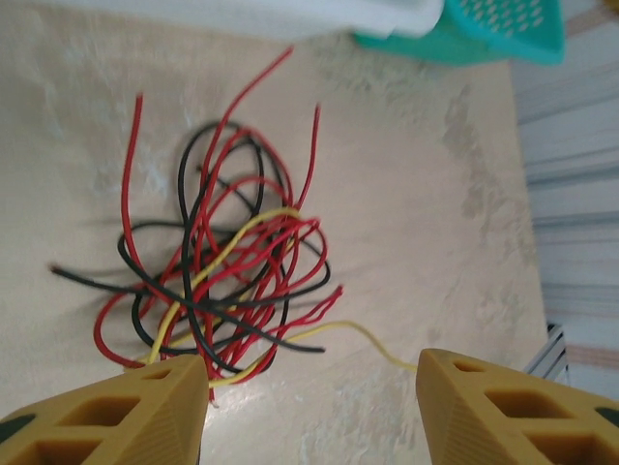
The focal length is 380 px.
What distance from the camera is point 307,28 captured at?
0.762 ft

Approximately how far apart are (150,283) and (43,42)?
0.129 meters

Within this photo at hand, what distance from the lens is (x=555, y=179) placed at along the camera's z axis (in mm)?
615

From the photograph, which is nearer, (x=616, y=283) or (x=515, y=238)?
(x=515, y=238)

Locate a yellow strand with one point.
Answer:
[366,332]

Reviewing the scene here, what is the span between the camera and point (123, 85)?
205mm

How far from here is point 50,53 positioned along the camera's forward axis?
0.183 metres

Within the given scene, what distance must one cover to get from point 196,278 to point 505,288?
44.9cm

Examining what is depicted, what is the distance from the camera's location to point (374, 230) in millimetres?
336

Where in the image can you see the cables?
(227, 272)

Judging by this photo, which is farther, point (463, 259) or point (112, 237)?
point (463, 259)

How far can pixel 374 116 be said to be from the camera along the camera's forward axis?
0.348 metres

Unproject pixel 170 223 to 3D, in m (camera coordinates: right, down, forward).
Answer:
(-0.077, -0.004, 0.214)

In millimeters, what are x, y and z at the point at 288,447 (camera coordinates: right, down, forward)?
(-12, 149, 258)

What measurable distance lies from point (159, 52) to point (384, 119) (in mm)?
212

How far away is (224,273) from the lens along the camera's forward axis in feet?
0.713

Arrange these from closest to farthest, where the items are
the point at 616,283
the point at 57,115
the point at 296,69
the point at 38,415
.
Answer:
the point at 38,415 → the point at 57,115 → the point at 296,69 → the point at 616,283

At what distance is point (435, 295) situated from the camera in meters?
0.393

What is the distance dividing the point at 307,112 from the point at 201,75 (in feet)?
0.288
